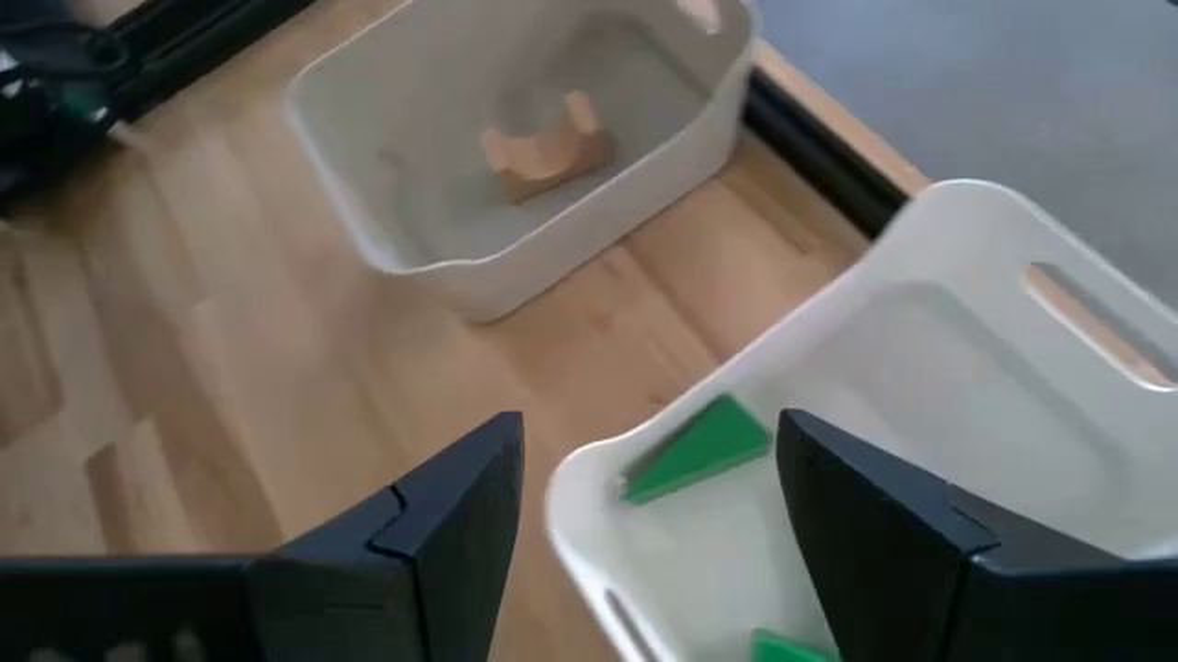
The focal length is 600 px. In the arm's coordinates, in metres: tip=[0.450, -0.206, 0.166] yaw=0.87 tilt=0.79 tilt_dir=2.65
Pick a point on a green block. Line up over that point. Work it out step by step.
Green block: pixel (696, 451)
Where the gripper would land: (703, 524)
Offset right in the picture ~ -0.001 m
Offset up in the picture ~ 0.026 m
Picture right, in the arm's axes = (cos(yaw), sin(yaw)) = (cos(0.87), sin(0.87)) = (0.645, 0.764)
Picture up, in the arm's axes = (-sin(yaw), cos(yaw)) = (-0.764, 0.645)
Move = offset right * picture right + offset up * picture up = -0.001 * (0.645, 0.764) + 0.026 * (-0.764, 0.645) = (-0.021, 0.016) m
Goal = tip + move = (0.450, -0.206) + (-0.021, 0.016) = (0.429, -0.190) m
Distance to move = sqrt((-0.021)**2 + 0.016**2) = 0.026 m
Lined up already (within 0.02 m)? 0.026 >= 0.02, so no
